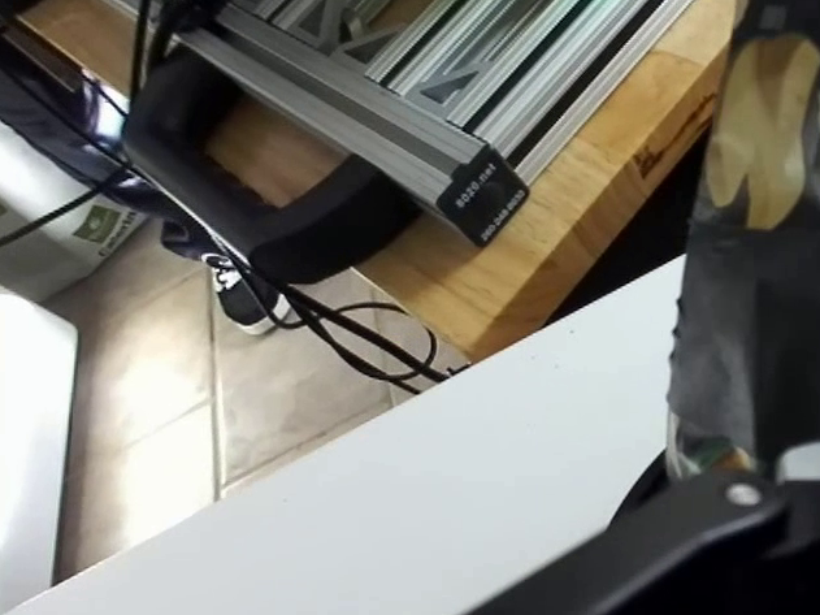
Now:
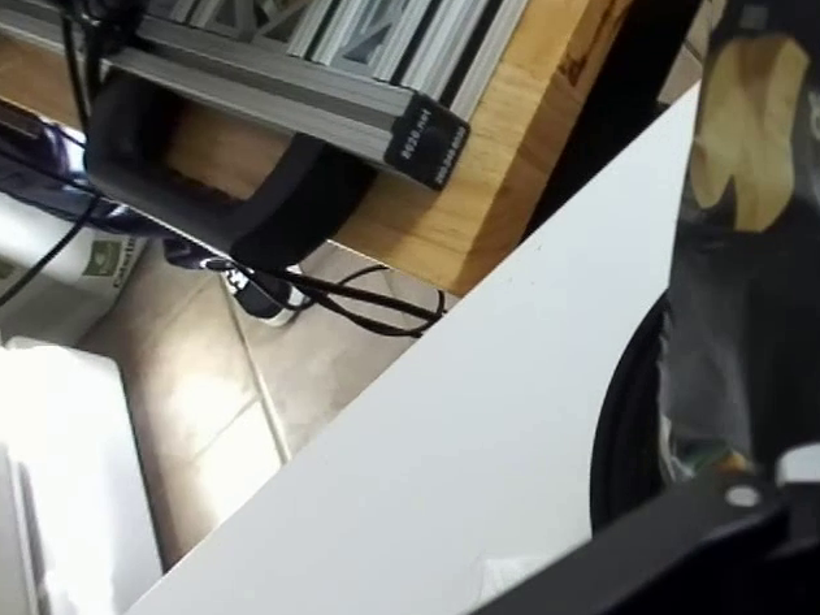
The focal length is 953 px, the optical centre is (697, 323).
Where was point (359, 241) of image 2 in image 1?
[384, 277]
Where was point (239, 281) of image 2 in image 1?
[228, 281]
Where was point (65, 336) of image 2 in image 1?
[34, 291]
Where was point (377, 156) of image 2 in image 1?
[429, 198]
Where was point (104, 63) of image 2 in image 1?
[174, 38]
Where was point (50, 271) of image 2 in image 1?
[49, 227]
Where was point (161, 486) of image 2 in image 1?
[81, 468]
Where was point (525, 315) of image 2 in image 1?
[539, 396]
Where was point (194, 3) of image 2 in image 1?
[282, 4]
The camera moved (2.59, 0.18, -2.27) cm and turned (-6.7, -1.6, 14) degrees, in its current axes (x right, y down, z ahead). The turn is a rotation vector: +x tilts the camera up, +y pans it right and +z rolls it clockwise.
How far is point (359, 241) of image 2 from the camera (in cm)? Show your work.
In image 1: (384, 277)
Lens distortion: small
With the camera's turn undone = (384, 277) rotated by (6.7, 1.6, -14) degrees = (395, 241)
Parallax in x = 395 - 359 = 36 px
Pixels from centre = 395 - 697 = -302 px
Depth = (focal length * move right - pixels from centre * move ahead) / parallax = (953 * 2.59 - (-302) * (-2.27)) / 36 = (2468.27 - 685.54) / 36 = 1782.73 / 36 = 49.5 cm
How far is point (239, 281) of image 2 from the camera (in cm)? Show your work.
In image 1: (228, 281)
Lens distortion: small
With the camera's turn undone = (228, 281) rotated by (6.7, 1.6, -14) degrees = (248, 282)
Parallax in x = 248 - 239 = 9 px, too small to triangulate
Depth by eye: about 156.9 cm
